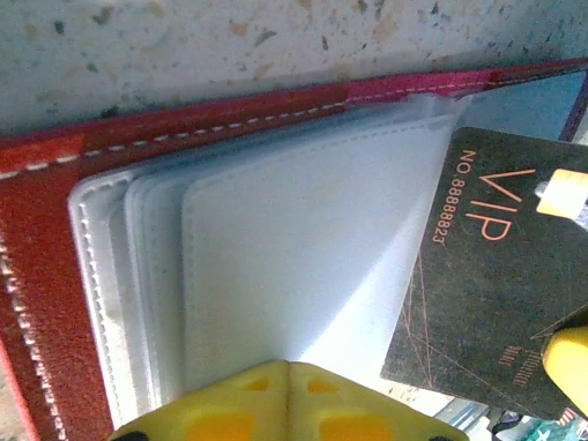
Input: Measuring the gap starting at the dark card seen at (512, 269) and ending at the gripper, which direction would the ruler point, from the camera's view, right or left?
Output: left
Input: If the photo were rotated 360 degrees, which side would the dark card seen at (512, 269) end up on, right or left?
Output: right
